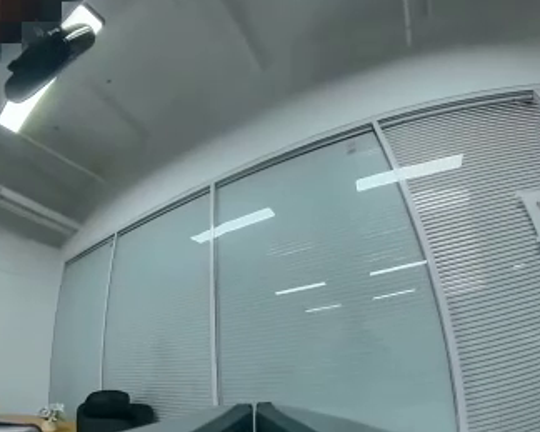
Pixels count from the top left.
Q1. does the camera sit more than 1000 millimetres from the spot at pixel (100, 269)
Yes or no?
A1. yes

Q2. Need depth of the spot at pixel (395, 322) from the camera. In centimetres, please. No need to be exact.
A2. That's 93 centimetres.

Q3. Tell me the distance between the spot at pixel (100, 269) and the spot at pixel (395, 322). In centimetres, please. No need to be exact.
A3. About 238 centimetres.

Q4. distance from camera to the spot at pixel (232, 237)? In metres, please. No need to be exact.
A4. Maybe 1.52 metres.

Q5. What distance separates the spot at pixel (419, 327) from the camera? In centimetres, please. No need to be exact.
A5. About 88 centimetres.

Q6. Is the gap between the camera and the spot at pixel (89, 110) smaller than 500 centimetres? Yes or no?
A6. yes

